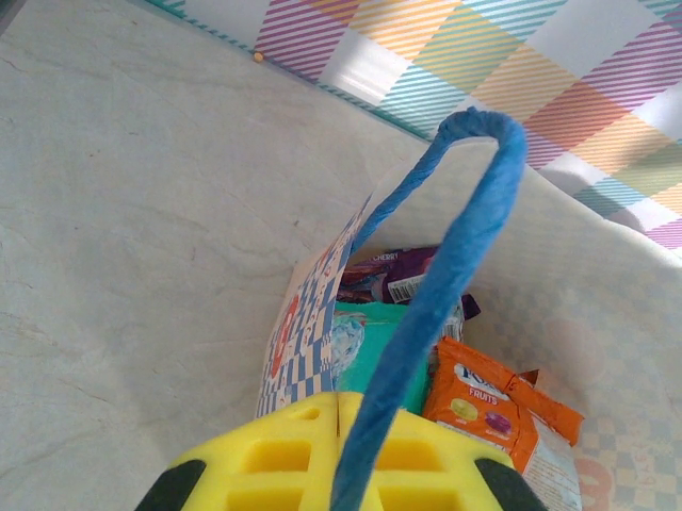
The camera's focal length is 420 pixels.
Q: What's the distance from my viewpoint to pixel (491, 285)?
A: 37.0 centimetres
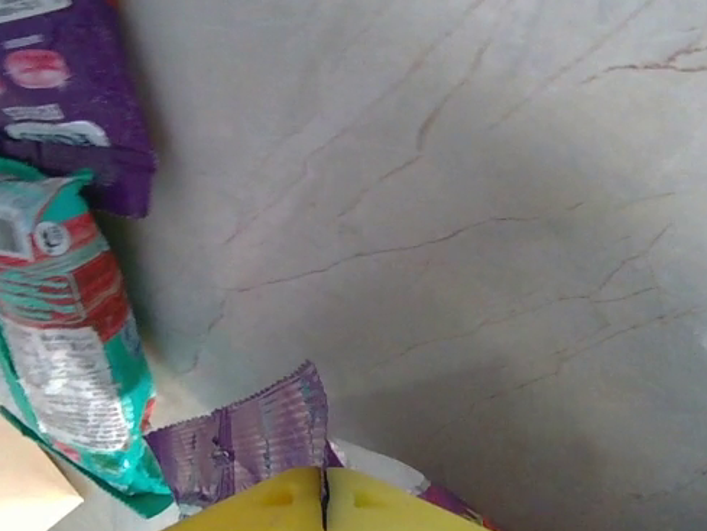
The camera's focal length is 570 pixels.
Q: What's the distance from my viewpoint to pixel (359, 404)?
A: 18.5 centimetres
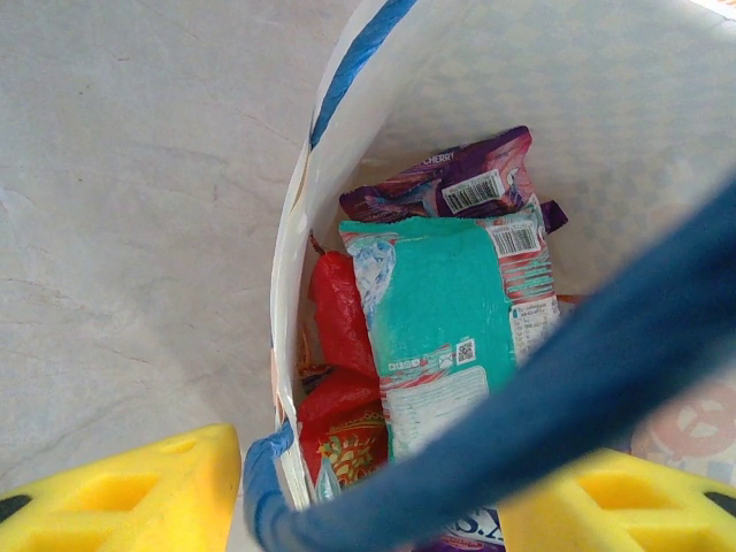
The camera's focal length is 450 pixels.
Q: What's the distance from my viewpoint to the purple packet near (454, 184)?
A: 27.9 centimetres
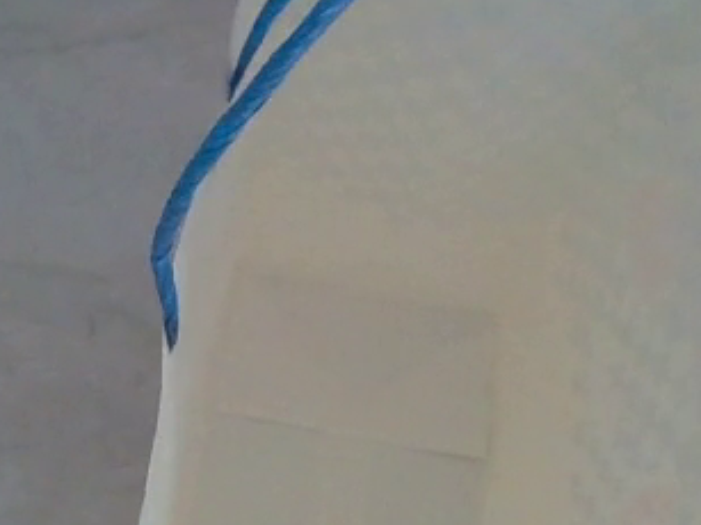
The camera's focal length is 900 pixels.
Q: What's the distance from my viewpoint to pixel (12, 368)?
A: 46.4 centimetres
